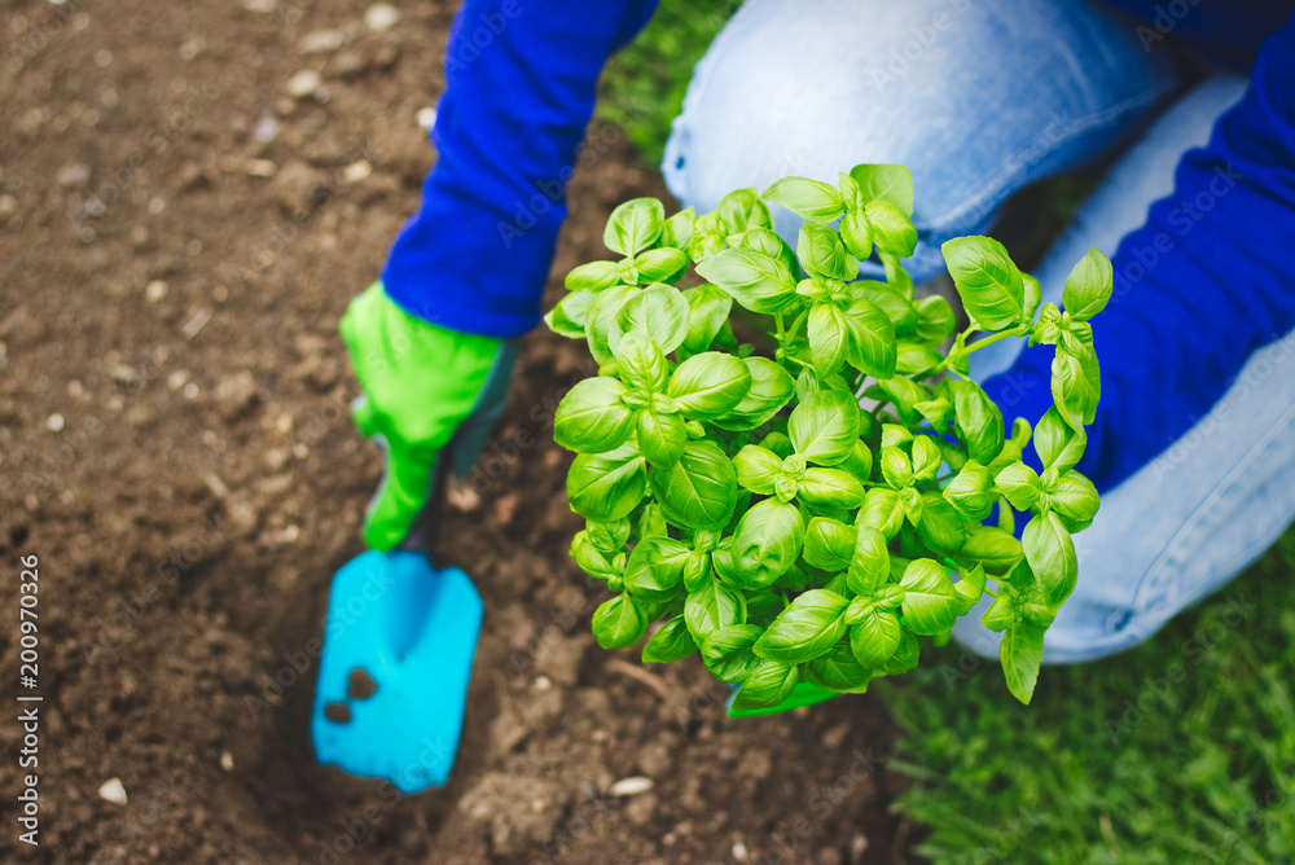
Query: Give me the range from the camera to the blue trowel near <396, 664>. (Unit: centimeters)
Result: 74.1
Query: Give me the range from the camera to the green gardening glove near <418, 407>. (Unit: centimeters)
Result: 62.8
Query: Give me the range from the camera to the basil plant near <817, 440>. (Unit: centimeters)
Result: 40.6
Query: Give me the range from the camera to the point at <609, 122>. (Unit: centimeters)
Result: 87.8
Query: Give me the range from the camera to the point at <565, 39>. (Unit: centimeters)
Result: 57.1
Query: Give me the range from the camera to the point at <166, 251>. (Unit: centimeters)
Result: 83.1
